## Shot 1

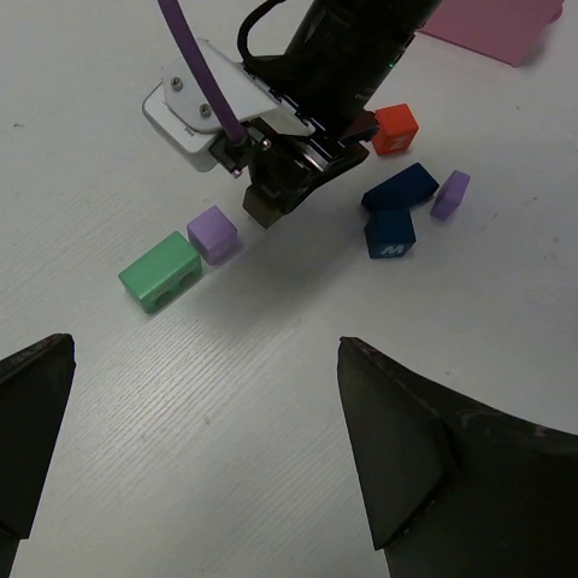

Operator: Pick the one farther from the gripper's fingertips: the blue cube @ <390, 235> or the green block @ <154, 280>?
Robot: The blue cube.
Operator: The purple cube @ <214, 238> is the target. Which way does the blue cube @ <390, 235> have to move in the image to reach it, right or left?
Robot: Left.
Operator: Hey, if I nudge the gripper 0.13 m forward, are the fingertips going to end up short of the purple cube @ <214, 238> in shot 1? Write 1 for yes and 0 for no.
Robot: 1
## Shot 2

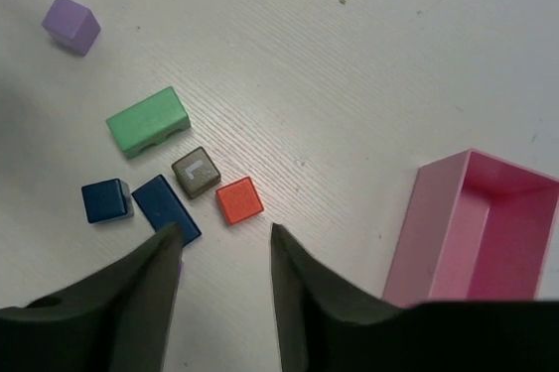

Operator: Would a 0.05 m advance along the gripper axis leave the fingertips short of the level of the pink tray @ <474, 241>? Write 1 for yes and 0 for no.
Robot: 1
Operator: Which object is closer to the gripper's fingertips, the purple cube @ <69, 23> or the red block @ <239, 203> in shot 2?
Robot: The red block.
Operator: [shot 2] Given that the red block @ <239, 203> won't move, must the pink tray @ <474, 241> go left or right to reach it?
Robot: Left.
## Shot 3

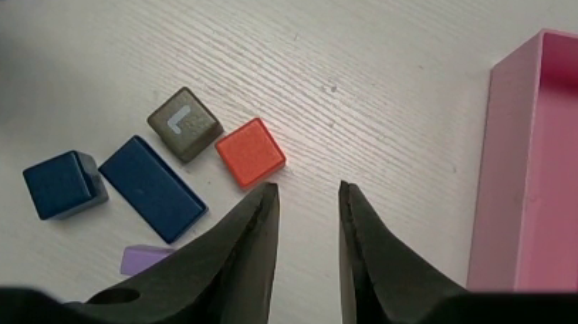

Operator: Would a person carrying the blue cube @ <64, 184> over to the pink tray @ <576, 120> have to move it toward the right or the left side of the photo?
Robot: Right.
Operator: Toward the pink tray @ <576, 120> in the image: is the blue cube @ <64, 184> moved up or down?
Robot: Up.
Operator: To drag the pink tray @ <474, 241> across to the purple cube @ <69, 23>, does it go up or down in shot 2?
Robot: Up.
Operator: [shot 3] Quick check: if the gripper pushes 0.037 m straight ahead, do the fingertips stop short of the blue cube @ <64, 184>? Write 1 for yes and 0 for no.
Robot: 1
